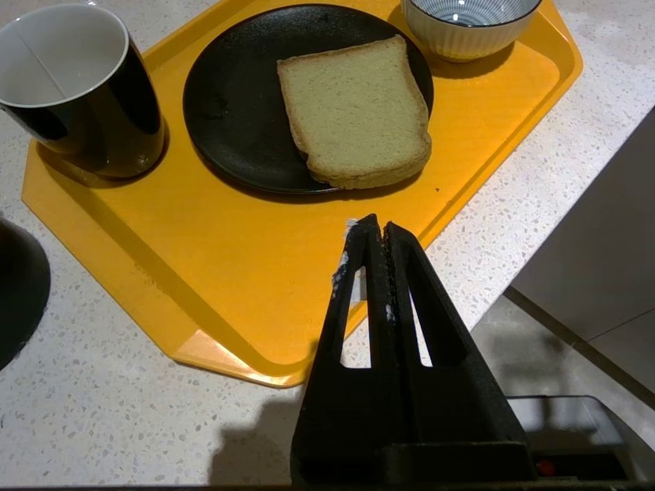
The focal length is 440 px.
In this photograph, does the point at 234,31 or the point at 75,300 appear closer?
the point at 75,300

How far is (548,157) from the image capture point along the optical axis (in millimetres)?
350

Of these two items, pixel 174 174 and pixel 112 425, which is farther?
pixel 174 174

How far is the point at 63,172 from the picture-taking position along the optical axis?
1.108 ft

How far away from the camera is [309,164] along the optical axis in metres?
0.314

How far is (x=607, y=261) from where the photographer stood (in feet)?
2.583

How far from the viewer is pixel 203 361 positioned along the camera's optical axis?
0.264 meters

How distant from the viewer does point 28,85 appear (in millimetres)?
304

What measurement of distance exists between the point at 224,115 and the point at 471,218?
0.693ft

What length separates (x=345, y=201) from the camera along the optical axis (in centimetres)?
33.5

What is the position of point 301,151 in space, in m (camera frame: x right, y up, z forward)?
(-0.019, 0.068, 0.323)

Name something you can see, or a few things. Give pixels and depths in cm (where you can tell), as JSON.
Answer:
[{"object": "yellow plastic tray", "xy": [231, 286], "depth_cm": 31.0}, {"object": "round black plate", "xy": [231, 116], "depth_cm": 36.3}, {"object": "glossy black mug", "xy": [69, 88]}, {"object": "pale square bread slice", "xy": [353, 112], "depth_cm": 34.2}, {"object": "small striped bowl", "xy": [469, 28], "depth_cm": 33.1}]

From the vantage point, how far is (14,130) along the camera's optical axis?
0.380 metres

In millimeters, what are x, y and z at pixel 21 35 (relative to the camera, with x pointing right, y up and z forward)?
(-200, 137, 296)

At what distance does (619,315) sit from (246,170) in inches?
33.62

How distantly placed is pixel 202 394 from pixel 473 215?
22.6 cm

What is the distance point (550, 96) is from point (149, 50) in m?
0.346

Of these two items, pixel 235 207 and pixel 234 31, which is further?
pixel 234 31
